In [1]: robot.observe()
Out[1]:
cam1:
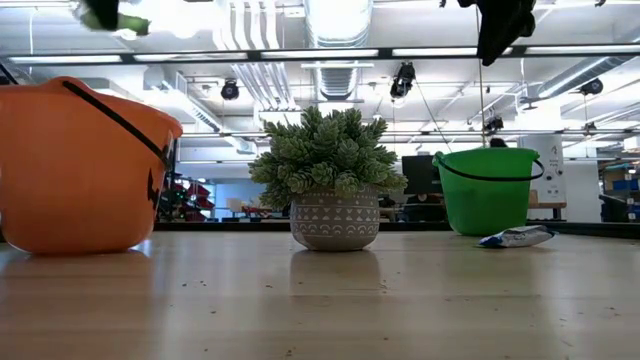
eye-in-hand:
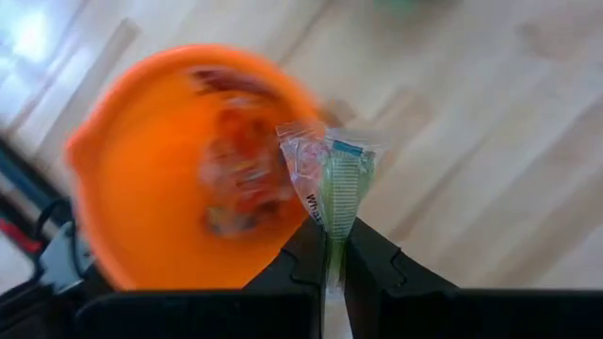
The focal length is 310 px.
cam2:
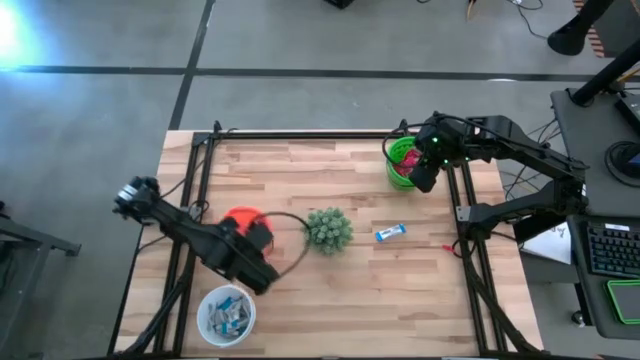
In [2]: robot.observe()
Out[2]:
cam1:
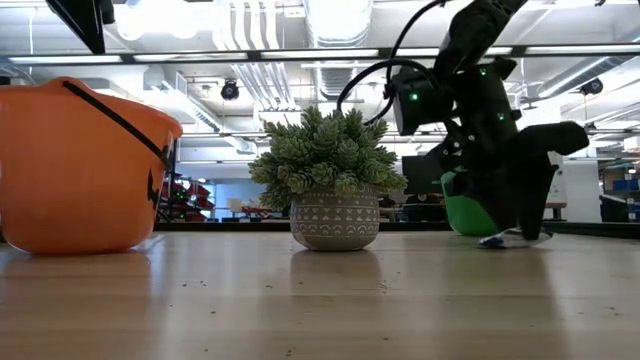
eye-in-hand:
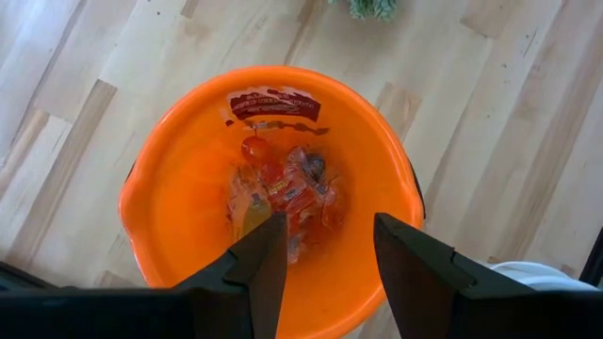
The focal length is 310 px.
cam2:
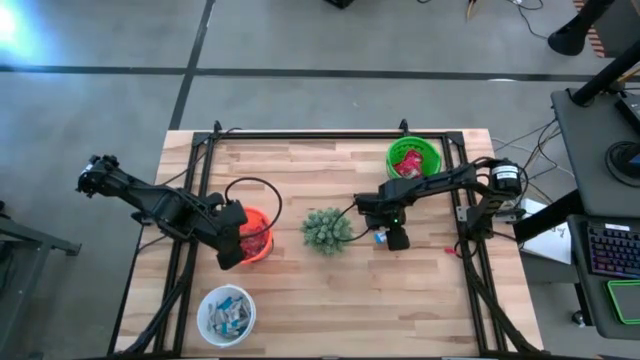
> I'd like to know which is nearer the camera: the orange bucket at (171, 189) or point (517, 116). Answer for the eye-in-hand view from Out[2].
The orange bucket at (171, 189).
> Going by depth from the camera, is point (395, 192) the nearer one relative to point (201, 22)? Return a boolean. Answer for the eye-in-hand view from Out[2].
True
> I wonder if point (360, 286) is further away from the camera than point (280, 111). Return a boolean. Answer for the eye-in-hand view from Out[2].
False
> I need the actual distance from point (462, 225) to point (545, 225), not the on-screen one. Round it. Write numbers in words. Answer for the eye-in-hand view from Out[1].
Seven centimetres.
